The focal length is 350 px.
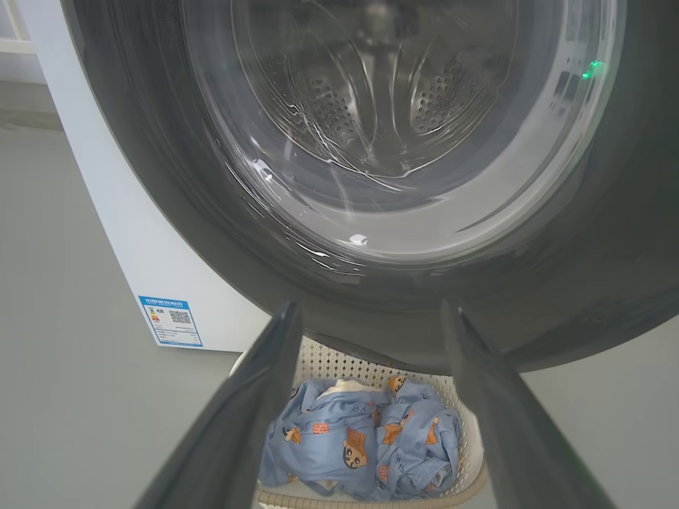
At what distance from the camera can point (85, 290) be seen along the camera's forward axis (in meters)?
0.670

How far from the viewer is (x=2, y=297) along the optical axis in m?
0.646

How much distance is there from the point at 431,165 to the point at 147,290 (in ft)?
1.304

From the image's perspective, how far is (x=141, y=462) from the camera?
45.8 cm

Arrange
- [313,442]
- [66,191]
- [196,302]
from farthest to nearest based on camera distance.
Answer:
[66,191], [196,302], [313,442]

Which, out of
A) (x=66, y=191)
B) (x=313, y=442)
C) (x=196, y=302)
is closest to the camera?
(x=313, y=442)

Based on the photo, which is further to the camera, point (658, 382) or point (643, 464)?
point (658, 382)

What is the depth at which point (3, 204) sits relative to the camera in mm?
856

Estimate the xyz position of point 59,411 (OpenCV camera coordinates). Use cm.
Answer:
(-37.5, 21.1, 50.3)

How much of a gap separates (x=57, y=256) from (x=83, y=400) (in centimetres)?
35.7

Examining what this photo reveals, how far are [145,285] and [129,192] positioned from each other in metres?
0.142

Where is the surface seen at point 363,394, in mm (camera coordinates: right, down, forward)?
(31, 174, 435)

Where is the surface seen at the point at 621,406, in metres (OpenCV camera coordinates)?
(0.479, 0.262, 0.536)

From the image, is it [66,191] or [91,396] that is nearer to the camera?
[91,396]

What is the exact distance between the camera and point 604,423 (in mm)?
514

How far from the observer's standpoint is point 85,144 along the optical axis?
14.31 inches

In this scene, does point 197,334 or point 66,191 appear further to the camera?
point 66,191

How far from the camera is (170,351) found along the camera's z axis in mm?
583

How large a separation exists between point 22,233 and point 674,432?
4.221 feet

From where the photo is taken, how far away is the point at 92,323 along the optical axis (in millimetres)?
617

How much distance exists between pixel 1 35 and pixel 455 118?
51.78 inches

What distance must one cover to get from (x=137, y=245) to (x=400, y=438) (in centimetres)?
38.9

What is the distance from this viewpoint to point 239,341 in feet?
1.787
